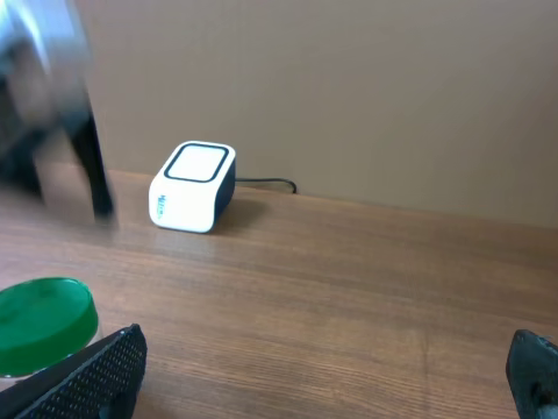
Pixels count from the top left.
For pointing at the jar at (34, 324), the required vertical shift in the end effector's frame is down.
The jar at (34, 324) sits 22.0cm from the gripper's fingertips.
